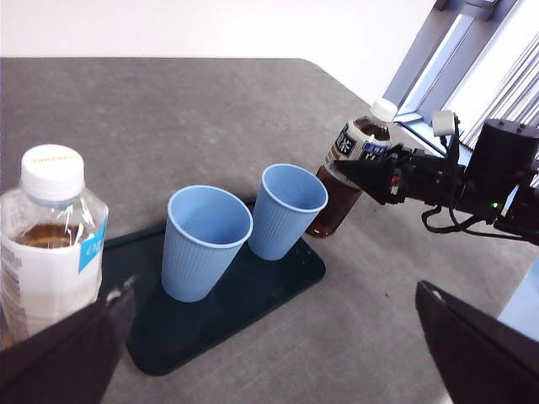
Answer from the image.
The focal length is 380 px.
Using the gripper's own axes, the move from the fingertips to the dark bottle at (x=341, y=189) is 8.7 cm right, 9.2 cm down and 38.0 cm forward.
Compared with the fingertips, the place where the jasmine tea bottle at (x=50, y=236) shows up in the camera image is higher.
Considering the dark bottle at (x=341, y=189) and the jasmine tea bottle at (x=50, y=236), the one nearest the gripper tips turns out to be the jasmine tea bottle.
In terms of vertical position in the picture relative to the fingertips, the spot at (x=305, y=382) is further down.
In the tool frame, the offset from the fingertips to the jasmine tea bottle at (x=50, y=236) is 13.0 cm left, 2.4 cm down and 9.5 cm forward.
